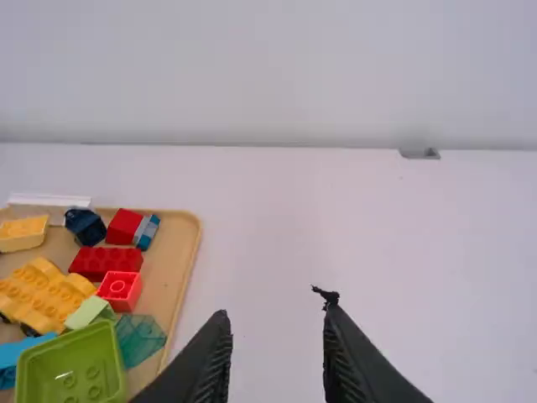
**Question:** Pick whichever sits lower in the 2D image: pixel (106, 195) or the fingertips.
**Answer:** In the 2D image, the fingertips appear lower than pixel (106, 195).

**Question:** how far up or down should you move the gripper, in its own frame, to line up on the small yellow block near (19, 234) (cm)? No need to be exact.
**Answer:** The gripper's vertical error to the small yellow block near (19, 234), expressed in its own frame, is 12 centimeters down.

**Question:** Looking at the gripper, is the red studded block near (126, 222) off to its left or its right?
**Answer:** Left, that's it.

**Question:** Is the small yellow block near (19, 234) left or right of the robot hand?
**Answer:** Left, that's it.

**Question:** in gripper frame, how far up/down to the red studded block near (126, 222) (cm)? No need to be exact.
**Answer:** The up/down move of the end effector in its own frame that lines it up with the red studded block near (126, 222) is 11 centimeters down.

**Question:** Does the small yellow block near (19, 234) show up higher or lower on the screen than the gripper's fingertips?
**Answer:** In the photo, the small yellow block near (19, 234) appears higher than the gripper's fingertips.

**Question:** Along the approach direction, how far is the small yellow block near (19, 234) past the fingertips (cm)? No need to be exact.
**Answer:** Something like 24 centimeters.

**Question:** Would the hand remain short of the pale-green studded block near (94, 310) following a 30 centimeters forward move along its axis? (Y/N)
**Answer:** N

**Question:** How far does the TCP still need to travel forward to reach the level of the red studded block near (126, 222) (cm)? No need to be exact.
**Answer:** I'd say 26 centimeters.

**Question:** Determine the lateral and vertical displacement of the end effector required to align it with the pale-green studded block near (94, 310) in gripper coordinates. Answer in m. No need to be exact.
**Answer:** Move the gripper 0.16 meters to the left and 0.13 meters down.

